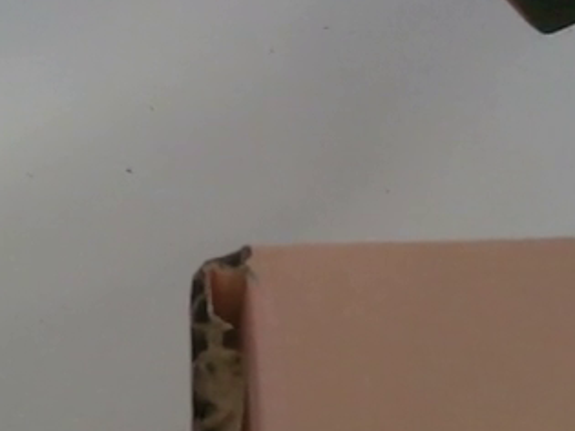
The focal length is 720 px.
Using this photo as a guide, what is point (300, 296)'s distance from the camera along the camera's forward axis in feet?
0.225

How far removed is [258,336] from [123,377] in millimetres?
102

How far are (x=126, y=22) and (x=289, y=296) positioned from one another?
0.682 feet

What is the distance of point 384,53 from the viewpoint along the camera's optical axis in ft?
0.856

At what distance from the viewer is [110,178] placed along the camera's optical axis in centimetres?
20.0

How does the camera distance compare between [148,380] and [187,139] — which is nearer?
[148,380]

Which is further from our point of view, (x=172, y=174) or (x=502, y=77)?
(x=502, y=77)

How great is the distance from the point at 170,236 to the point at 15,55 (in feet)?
0.307

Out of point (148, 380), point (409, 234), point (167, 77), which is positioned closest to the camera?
point (148, 380)

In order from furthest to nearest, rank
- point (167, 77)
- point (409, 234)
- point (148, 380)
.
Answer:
point (167, 77), point (409, 234), point (148, 380)

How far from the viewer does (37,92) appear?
0.723ft

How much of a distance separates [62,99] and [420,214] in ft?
0.374

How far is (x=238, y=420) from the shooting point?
63 millimetres

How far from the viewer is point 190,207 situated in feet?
0.645

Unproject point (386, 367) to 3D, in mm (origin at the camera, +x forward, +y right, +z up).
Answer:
(65, 9, -14)

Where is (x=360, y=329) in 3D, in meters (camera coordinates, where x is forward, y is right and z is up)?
(0.067, 0.007, -0.011)

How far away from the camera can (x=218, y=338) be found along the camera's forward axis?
6.8 cm

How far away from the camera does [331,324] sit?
67mm

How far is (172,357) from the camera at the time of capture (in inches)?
6.43

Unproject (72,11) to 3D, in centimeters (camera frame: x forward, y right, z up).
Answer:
(25.3, -7.7, 7.3)

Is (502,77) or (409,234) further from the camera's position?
(502,77)

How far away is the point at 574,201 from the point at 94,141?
14.2cm

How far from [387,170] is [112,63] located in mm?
97
